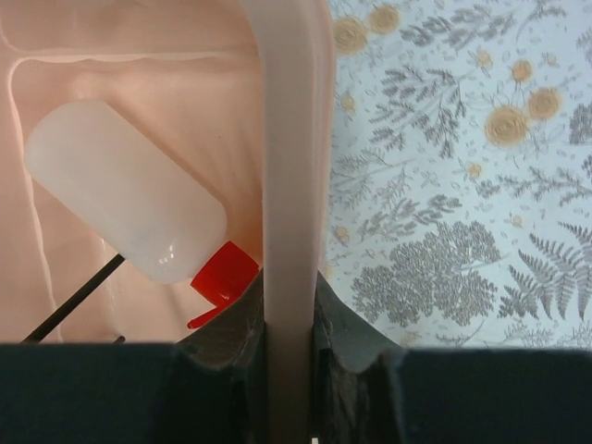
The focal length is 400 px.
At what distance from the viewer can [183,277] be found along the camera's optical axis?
0.21m

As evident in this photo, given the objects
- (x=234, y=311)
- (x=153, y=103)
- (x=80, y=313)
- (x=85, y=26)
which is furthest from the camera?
(x=80, y=313)

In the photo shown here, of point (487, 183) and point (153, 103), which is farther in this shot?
point (487, 183)

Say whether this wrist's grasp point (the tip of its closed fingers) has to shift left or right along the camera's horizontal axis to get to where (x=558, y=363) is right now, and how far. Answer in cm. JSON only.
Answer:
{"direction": "right", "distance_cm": 2.4}

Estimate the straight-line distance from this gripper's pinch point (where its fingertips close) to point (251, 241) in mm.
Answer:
94

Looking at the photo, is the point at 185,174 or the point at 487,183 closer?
the point at 185,174

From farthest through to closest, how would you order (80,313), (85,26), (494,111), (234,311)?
1. (494,111)
2. (80,313)
3. (85,26)
4. (234,311)

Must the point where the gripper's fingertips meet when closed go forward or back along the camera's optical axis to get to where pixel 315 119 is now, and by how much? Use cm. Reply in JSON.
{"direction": "back", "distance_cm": 6.9}

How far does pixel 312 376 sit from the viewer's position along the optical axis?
9.5 centimetres

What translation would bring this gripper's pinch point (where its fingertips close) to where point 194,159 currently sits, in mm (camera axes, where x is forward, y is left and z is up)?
(81, 56, 56)

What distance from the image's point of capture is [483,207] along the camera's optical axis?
400 millimetres

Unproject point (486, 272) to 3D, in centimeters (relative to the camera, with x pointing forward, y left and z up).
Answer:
(40.3, -19.2, -5.1)

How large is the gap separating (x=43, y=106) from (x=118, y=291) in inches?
5.24

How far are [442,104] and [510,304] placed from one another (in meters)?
0.21

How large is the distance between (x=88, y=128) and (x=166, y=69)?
0.173ft

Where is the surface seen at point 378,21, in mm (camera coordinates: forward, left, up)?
(397, -82, 198)

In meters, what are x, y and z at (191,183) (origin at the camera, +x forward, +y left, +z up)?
(0.216, 0.057, 0.021)

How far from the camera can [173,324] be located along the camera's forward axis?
289 mm

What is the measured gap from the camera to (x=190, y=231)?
207 mm

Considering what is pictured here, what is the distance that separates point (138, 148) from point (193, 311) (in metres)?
0.13

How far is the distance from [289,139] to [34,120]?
0.21 metres

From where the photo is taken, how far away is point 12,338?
0.23 m

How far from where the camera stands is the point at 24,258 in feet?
0.79

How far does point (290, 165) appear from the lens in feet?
0.27

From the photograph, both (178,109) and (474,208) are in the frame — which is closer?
(178,109)

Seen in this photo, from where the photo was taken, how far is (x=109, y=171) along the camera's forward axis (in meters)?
0.21

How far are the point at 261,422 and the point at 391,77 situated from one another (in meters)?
0.38
